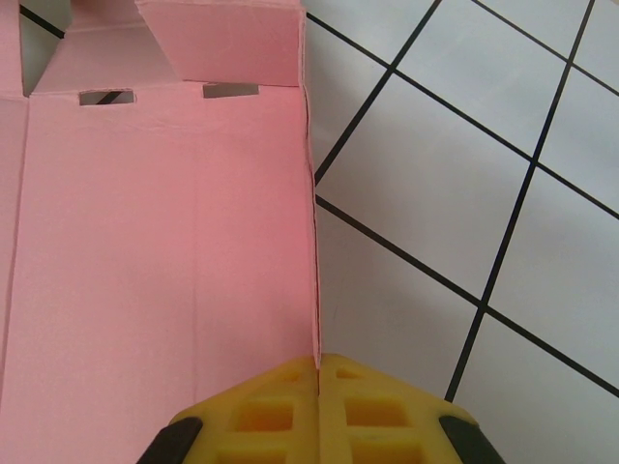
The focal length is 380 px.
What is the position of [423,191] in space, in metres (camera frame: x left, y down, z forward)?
(-0.059, -0.023, 0.197)

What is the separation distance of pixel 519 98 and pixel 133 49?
8.73 inches

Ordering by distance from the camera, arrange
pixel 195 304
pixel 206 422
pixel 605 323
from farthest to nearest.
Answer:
pixel 605 323 > pixel 195 304 > pixel 206 422

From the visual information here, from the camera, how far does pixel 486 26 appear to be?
256 millimetres

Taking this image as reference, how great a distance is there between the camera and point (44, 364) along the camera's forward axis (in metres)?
0.125

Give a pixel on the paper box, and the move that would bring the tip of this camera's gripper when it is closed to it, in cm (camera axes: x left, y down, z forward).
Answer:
[164, 241], offset (5.4, -3.3, 4.4)

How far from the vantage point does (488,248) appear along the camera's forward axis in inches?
7.63

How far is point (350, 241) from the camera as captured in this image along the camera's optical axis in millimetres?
177

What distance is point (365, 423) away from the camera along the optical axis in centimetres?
7.3

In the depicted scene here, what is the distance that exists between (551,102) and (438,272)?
153mm

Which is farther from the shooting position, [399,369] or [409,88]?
[409,88]

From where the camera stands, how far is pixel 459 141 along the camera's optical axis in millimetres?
214

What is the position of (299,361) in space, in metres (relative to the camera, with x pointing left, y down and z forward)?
(0.002, 0.028, 0.086)

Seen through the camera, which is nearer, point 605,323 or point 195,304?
point 195,304

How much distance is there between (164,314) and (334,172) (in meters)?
0.103

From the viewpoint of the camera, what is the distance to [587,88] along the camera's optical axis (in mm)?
258

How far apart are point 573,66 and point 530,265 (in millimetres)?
165

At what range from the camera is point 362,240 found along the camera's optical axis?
0.587 feet
